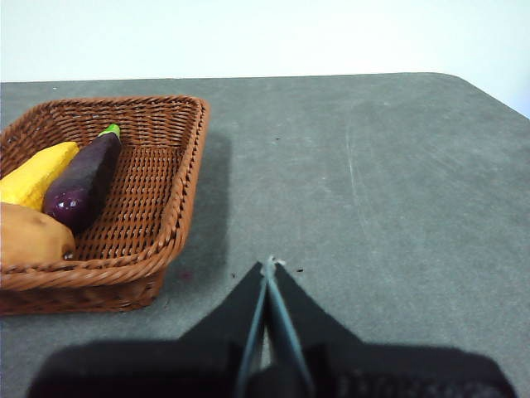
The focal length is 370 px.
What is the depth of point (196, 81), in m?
0.69
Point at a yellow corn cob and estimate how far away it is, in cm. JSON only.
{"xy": [36, 174], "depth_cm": 30.7}
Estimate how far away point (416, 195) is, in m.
0.38
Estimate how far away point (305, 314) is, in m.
0.09
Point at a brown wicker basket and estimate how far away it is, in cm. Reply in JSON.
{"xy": [125, 216], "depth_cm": 33.8}
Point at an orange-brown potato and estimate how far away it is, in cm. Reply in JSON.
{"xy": [28, 237], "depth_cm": 23.4}
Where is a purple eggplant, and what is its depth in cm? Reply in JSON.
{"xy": [83, 177], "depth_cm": 30.9}
